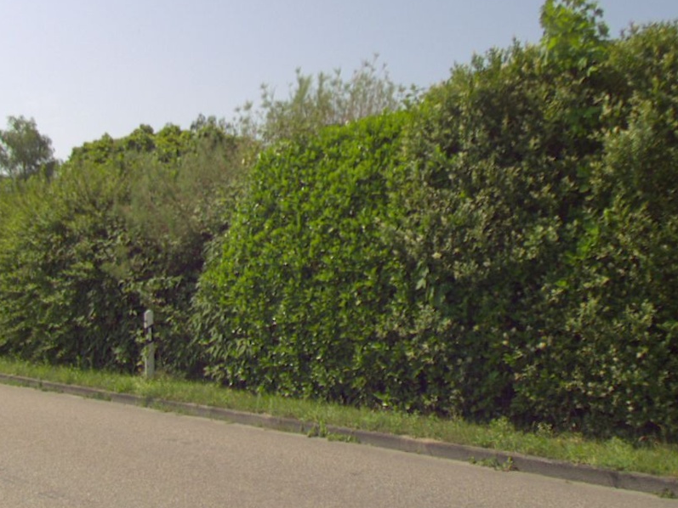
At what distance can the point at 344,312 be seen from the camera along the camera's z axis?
9522 mm

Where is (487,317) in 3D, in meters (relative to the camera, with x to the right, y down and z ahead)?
(1.37, 0.59, 8.32)

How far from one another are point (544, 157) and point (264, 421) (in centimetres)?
403

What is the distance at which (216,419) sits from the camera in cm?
988

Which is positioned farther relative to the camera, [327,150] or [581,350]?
[327,150]

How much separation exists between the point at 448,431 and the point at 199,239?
209 inches

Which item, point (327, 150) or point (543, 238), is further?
point (327, 150)

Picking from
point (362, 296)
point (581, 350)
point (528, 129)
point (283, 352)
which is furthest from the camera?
point (283, 352)

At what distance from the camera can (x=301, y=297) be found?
1009 cm

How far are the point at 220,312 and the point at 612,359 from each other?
5234 millimetres

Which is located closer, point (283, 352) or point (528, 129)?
point (528, 129)

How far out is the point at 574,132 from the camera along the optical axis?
8110 millimetres

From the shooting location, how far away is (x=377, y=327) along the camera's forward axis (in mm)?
9283

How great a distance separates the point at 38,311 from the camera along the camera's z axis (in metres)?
14.0

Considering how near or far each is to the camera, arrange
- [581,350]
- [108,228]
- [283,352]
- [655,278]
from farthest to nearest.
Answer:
1. [108,228]
2. [283,352]
3. [581,350]
4. [655,278]

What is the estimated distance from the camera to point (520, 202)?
815cm

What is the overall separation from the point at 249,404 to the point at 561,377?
4.15m

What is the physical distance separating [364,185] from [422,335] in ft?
5.96

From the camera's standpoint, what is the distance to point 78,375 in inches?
527

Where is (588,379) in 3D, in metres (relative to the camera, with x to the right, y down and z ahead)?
(2.20, 1.10, 8.01)

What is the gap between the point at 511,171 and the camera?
8.36 m

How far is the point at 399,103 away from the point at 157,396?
16.6 feet

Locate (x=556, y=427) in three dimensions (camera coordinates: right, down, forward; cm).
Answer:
(194, 153, 802)
